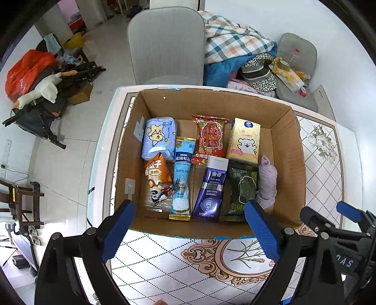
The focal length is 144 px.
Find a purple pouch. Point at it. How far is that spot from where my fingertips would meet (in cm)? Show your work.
Where the fingertips would meet: pixel (188, 197), depth ≈ 13.1 cm
Purple pouch: pixel (210, 190), depth ≈ 28.8 cm
Ahead = object depth - fingertip depth = 28.8 - 13.1 = 15.7 cm
Right of the fingertips ≈ 4.4 cm
Down from the fingertips ≈ 2.8 cm
Distance = √(ahead² + right² + down²) = √(15.7² + 4.4² + 2.8²) = 16.5 cm
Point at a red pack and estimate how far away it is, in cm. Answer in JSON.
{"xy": [210, 138], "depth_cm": 30.9}
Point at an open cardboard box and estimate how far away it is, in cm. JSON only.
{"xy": [288, 150], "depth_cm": 26.2}
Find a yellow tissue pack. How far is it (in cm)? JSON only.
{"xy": [245, 141], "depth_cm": 28.2}
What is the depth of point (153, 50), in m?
0.56
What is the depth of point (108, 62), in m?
1.39
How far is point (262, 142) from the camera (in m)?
0.33
